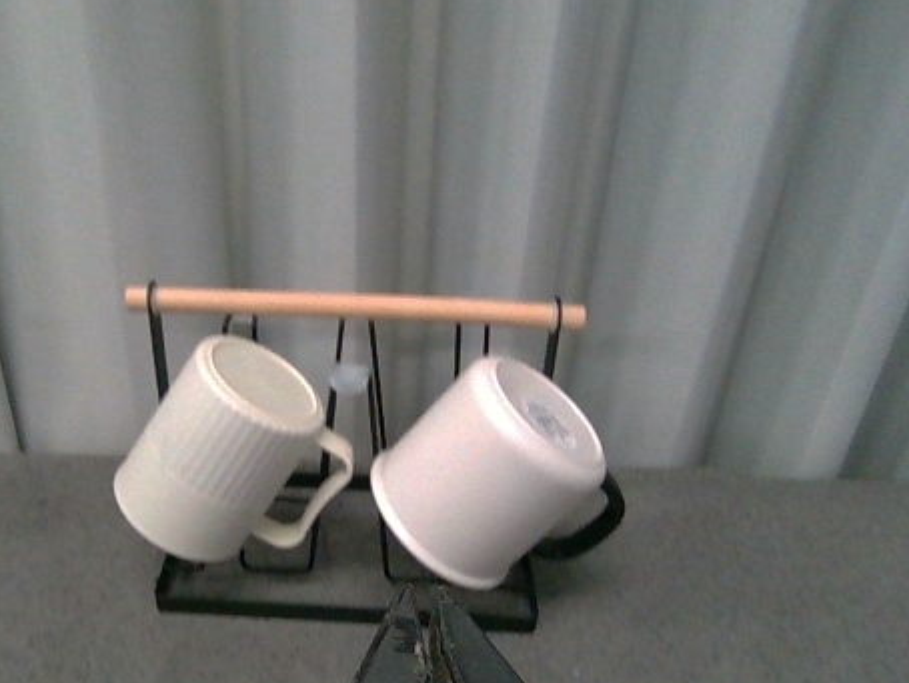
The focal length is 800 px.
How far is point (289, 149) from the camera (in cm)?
50.6
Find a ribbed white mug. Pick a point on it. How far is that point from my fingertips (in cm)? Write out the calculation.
Where the fingertips would meet: pixel (400, 605), depth ≈ 10.0 cm
Ribbed white mug: pixel (231, 427), depth ≈ 38.4 cm
Ahead = object depth - fingertip depth = 38.4 - 10.0 = 28.4 cm
Right of the fingertips ≈ -5.9 cm
Down from the fingertips ≈ -2.2 cm
Distance = √(ahead² + right² + down²) = √(28.4² + (-5.9)² + (-2.2)²) = 29.1 cm
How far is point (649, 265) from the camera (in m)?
0.55
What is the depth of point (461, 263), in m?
0.56
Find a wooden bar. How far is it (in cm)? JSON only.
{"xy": [169, 297], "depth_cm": 44.8}
